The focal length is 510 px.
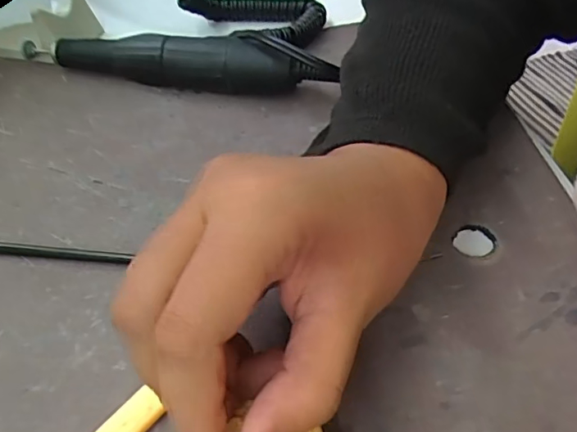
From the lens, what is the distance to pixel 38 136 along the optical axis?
0.27 m

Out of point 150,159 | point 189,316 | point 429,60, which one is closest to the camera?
point 189,316

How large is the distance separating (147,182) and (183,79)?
0.243 feet

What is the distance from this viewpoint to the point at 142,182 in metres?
0.25

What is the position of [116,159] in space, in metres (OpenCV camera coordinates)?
(-0.087, -0.028, 0.258)

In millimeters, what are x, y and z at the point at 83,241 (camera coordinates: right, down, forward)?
(-91, 11, 225)

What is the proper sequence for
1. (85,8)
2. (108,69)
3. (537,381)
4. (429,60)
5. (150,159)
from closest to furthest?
(537,381)
(429,60)
(150,159)
(108,69)
(85,8)

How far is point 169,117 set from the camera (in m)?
0.28

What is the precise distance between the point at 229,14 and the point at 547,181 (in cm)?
22.7

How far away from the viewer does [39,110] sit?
28.5 centimetres

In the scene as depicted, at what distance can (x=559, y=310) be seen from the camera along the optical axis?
0.657ft

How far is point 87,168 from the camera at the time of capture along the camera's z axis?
25.7 cm

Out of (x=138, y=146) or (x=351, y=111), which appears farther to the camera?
(x=138, y=146)

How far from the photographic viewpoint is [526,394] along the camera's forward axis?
17.9 cm

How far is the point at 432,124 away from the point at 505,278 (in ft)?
0.24

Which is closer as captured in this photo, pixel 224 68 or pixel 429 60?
pixel 429 60

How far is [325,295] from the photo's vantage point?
0.15 metres

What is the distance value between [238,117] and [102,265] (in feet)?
0.36

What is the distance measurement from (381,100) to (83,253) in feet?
0.46

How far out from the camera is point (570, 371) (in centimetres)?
18.3

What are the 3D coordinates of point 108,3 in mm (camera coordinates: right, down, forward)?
(-129, -152, 366)

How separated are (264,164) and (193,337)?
0.05 metres

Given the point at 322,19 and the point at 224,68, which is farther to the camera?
the point at 322,19
